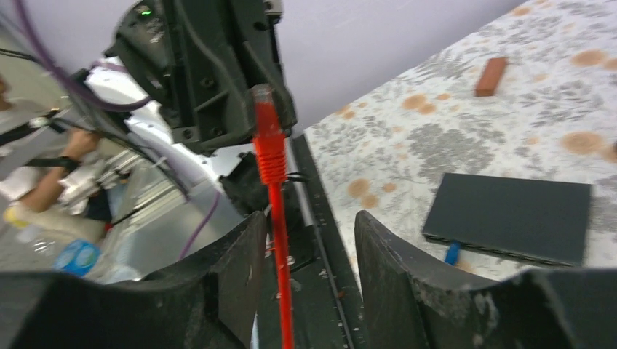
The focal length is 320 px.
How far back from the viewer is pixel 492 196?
378 millimetres

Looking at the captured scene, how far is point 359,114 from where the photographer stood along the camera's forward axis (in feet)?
2.205

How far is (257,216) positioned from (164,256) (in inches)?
24.86

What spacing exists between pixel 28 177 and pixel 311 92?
133.6cm

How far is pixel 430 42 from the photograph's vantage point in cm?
72.2

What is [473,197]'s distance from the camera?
15.34 inches

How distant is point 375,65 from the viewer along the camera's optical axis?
0.729 meters

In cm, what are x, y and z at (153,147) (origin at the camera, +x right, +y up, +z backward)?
(-37.0, 7.1, -73.6)

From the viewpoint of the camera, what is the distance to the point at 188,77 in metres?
0.189

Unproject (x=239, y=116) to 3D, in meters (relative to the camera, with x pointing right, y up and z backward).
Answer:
(-0.032, 0.027, -0.139)

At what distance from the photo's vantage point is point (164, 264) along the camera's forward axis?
0.653 m

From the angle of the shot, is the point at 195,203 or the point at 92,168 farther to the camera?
the point at 92,168

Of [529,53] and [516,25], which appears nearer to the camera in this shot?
[529,53]

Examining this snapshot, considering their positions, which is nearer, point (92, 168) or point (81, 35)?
point (81, 35)

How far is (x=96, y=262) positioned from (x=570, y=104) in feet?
2.713

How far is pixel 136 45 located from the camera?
248 millimetres

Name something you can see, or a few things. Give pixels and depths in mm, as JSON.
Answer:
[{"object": "tabletop", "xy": [436, 131], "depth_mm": 530}, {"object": "blue lead", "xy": [452, 253], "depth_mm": 367}]

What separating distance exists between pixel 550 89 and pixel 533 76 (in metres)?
0.045
